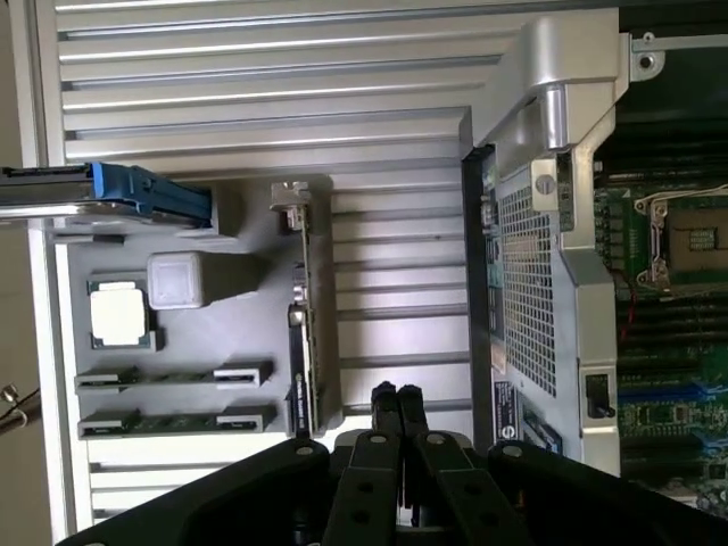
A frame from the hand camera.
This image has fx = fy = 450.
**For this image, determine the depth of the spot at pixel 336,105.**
Approximately 355 millimeters

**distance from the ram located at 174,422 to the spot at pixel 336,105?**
Approximately 282 millimeters

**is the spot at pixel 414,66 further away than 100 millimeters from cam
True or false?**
True

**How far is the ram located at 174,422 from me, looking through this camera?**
Approximately 350 millimeters

